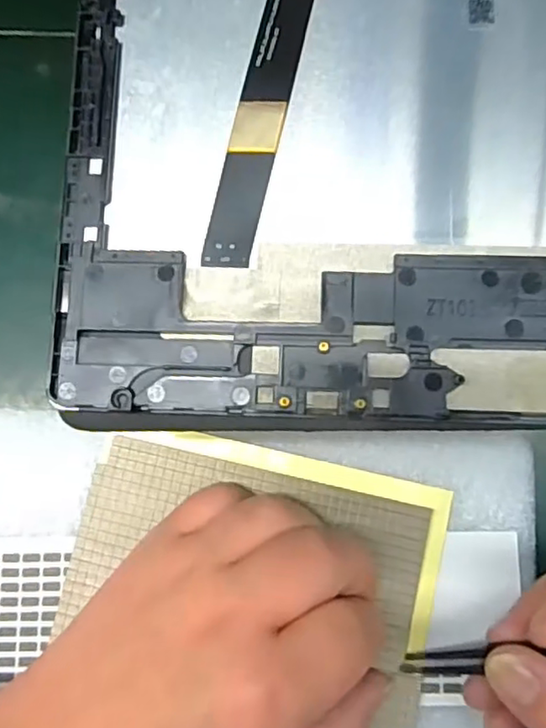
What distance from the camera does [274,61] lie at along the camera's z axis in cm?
17.7

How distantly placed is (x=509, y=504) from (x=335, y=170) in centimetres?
15.3

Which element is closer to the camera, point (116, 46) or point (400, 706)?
point (116, 46)

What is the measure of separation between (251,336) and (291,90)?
74mm

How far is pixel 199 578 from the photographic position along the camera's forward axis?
0.668 feet

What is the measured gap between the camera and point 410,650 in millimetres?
241

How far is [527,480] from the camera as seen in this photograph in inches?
9.74

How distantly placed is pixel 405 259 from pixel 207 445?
125 mm

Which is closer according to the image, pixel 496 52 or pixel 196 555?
pixel 496 52

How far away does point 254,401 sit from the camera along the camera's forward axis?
0.166 m

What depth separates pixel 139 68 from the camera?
0.180 meters

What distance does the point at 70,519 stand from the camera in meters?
0.250

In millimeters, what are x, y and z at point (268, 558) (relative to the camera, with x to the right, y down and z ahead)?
(-1, 62, 202)

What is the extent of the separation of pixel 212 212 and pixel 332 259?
0.037 meters

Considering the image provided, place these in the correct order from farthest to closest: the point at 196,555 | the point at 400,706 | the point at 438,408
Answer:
the point at 400,706, the point at 196,555, the point at 438,408

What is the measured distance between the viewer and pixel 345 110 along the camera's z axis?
0.175 metres

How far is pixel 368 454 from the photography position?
0.251 metres

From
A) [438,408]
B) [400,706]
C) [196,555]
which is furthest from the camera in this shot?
[400,706]

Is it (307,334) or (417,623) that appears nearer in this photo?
(307,334)

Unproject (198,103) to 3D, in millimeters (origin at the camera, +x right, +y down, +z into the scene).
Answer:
(-22, -77, 178)

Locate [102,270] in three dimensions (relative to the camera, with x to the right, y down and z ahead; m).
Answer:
(-0.047, -0.026, 0.171)

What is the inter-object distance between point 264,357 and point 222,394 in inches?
0.61

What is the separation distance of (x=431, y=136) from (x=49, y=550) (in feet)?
0.682
